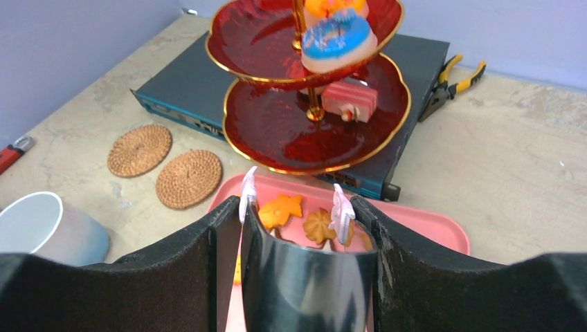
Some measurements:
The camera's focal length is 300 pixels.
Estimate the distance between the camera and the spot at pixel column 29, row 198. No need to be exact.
0.34 metres.

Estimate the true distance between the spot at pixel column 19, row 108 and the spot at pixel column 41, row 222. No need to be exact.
0.36 metres.

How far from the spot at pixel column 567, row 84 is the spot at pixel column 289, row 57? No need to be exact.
0.44 metres.

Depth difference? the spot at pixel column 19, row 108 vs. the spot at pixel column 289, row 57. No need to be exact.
0.26 metres.

